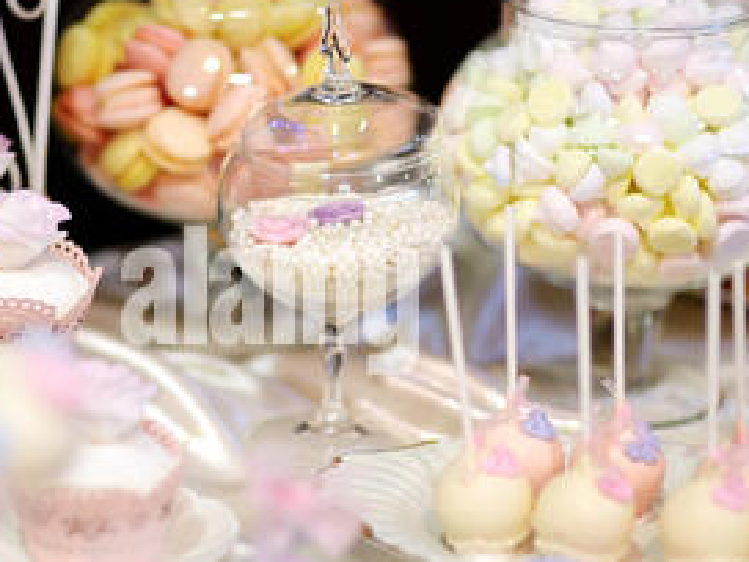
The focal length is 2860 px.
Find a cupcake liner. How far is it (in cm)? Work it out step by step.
Location: (100, 522)
Edge pixels: (26, 549), (177, 488)
Apparent size = sqrt((177 - 26)^2 + (549 - 488)^2) = 163 px
Real size: about 7.0 cm
Distance = focal length * real size / apparent size = 2860 * 7.0 / 163 = 122.8 cm
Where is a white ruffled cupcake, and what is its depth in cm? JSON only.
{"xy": [23, 265], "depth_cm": 135.7}
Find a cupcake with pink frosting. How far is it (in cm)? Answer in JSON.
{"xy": [106, 483], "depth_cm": 121.7}
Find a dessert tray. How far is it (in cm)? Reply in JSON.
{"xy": [177, 560], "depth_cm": 126.1}
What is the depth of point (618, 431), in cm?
128.2
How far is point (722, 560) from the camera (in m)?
1.239
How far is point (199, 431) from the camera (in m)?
1.477
